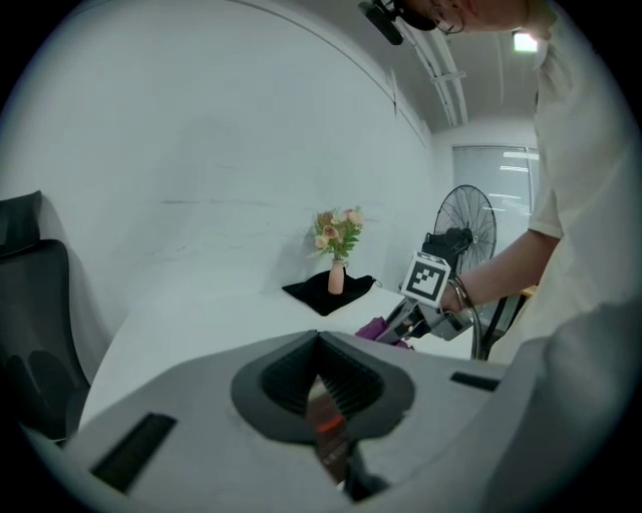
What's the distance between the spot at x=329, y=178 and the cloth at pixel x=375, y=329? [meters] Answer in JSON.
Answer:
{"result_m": 0.603}
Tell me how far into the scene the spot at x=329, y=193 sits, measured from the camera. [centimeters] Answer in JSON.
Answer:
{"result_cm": 63.6}
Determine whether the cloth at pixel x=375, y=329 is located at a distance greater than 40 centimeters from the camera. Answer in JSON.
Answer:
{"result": false}
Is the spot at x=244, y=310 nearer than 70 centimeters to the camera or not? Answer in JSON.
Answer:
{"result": true}
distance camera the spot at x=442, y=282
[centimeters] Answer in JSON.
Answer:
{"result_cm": 20.0}
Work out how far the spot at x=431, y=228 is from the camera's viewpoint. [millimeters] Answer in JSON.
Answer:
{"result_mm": 1926}
